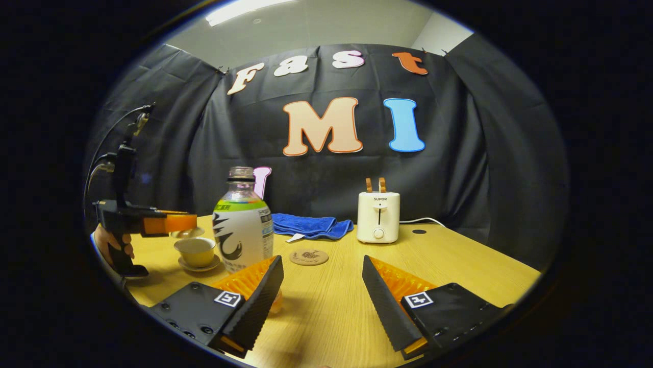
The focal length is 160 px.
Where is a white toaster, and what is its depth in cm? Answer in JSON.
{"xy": [378, 217], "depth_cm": 44.9}
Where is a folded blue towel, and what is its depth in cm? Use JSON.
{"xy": [311, 225], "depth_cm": 63.0}
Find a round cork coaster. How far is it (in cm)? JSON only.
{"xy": [308, 257], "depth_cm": 37.9}
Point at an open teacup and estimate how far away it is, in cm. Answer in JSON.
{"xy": [194, 250], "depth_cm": 19.9}
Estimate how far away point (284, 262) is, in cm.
34.8
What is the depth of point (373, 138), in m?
0.70
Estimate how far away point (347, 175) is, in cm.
73.3
